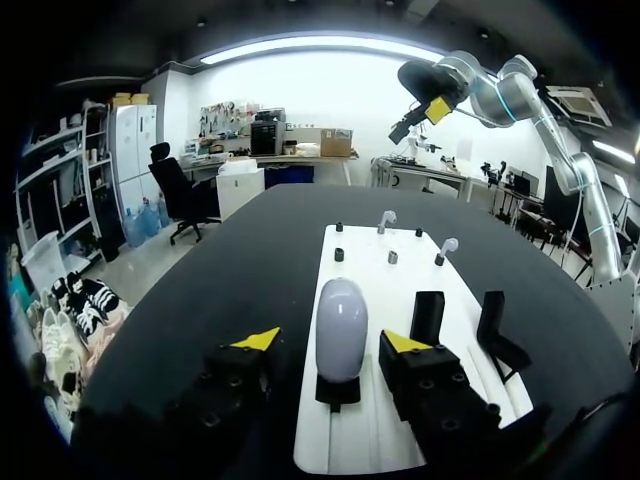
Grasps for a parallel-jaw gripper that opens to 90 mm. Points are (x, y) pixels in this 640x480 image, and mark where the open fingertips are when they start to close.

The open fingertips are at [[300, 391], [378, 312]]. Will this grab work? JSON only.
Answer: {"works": true}

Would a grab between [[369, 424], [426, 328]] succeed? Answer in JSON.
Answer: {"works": false, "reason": "misses"}

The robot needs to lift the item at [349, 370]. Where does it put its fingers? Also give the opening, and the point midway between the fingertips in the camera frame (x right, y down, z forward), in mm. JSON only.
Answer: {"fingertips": [[294, 348], [382, 350]], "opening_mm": 45, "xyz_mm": [2, 50, 97]}

